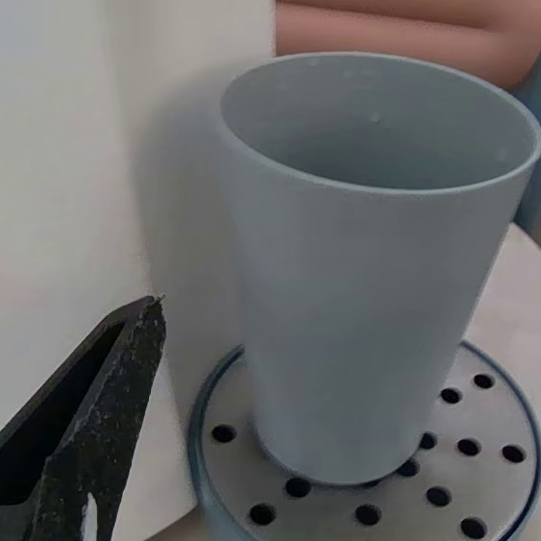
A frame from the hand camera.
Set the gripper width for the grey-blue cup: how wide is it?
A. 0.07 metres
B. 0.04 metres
A.
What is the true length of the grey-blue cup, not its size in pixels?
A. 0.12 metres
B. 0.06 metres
A.
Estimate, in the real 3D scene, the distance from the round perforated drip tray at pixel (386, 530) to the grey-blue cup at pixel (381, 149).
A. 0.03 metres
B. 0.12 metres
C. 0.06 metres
B.
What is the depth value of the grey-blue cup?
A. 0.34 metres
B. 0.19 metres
B.
